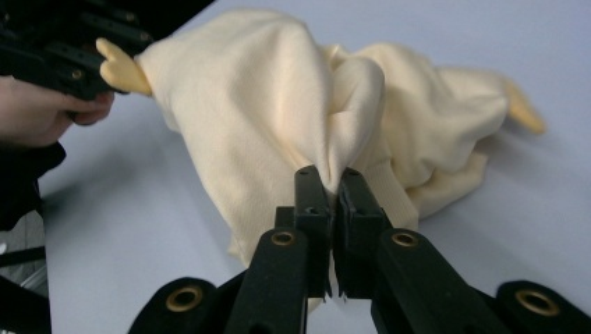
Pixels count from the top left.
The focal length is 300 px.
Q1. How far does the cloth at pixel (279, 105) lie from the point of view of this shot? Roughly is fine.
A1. 13 centimetres

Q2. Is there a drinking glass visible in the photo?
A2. No, there is not.

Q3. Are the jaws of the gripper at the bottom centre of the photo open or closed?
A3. Closed, or nearly so.

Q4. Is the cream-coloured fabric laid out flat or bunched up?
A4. The cream-coloured fabric is bunched up in loose folds.

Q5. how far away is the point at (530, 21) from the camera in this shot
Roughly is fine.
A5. 25 centimetres

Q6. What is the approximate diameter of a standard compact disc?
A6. About 12 centimetres.

